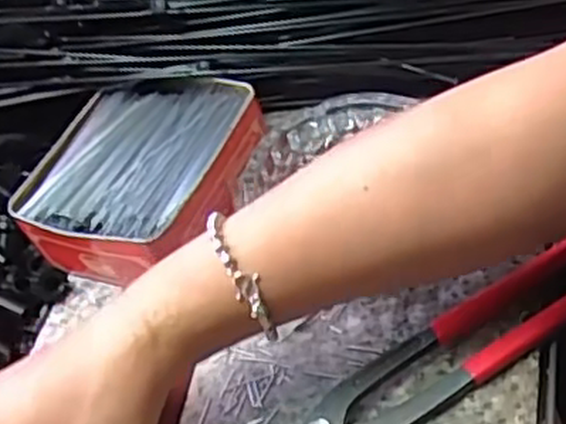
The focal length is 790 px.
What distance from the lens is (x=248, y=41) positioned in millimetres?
460

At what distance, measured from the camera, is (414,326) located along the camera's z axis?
376 mm

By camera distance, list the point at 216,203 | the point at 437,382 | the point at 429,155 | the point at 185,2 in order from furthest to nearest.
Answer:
the point at 185,2 > the point at 216,203 > the point at 437,382 > the point at 429,155

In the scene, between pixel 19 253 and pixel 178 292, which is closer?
pixel 178 292

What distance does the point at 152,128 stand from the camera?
1.495ft

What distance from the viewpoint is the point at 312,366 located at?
0.374 meters

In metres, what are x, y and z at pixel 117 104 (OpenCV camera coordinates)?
(-0.095, -0.062, 0.478)

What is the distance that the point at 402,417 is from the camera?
1.100 feet

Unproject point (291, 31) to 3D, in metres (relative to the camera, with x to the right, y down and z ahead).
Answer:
(0.006, -0.101, 0.456)

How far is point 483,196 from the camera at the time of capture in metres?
0.286

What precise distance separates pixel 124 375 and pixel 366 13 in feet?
0.843

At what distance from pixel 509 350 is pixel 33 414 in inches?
7.78

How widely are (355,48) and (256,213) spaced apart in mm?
177

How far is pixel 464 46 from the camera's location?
440 mm

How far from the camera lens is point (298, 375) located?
37.3 cm

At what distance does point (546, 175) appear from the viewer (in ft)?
0.928

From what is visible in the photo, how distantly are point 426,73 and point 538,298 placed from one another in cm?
15.2

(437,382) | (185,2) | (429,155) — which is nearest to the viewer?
(429,155)

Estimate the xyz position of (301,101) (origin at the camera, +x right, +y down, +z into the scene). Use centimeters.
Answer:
(1.2, -6.8, 49.3)

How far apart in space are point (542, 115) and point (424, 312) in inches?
5.28

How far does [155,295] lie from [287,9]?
222 mm

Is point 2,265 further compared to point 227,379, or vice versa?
point 2,265

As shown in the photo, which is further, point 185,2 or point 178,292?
point 185,2
